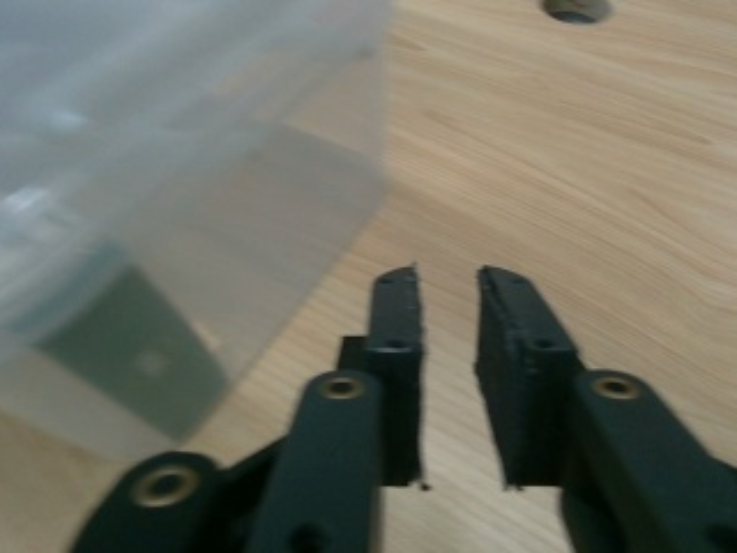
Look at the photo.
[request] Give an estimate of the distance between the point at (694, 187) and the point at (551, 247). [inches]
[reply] 3.4
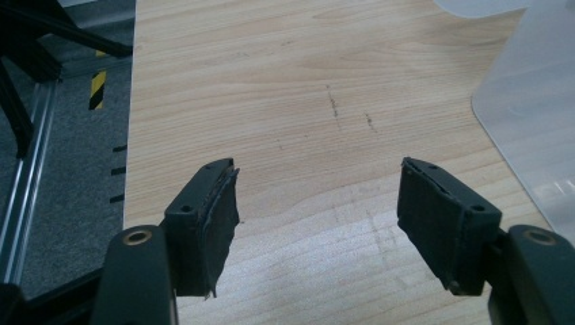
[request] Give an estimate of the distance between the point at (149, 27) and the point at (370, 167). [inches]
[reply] 9.2
